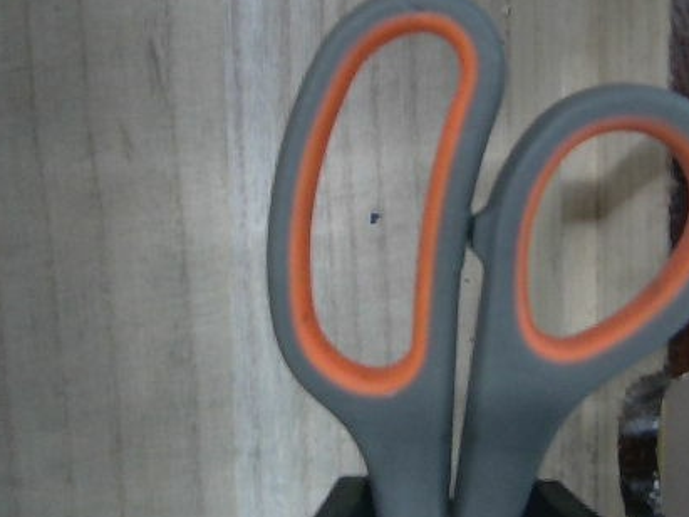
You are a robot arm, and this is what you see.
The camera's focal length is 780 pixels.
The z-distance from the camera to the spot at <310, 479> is 22 cm.
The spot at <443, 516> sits 14 cm from the camera.
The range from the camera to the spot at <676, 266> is 13 cm.
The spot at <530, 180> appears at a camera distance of 13 cm.
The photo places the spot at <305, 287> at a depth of 14 cm.
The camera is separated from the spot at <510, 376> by 13 cm.
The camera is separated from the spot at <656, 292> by 13 cm.
